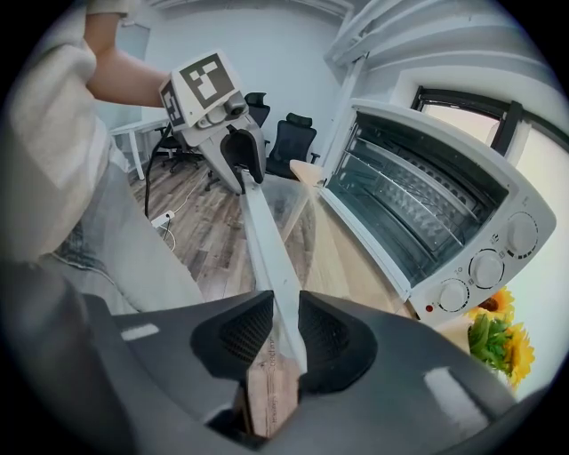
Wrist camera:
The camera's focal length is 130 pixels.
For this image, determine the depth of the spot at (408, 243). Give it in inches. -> ~12.3 in
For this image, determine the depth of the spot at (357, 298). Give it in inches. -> ~7.1 in
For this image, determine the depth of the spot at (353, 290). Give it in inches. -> ~7.5 in
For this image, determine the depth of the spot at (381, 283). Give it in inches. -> ~8.4 in
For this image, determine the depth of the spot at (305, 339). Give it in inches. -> ~3.5 in
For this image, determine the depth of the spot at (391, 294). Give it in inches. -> ~7.7 in
